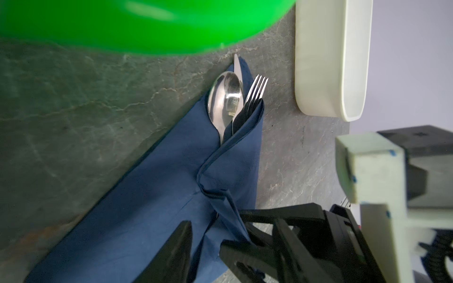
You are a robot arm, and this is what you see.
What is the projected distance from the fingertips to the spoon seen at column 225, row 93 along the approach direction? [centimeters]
7.8 cm
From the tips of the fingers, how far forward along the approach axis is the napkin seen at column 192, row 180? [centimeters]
4.4 cm
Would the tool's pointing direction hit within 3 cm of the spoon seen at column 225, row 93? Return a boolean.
false
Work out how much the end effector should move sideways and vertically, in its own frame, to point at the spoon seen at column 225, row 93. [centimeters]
left by 0.1 cm / up by 5.9 cm
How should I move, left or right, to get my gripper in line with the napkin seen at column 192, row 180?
left
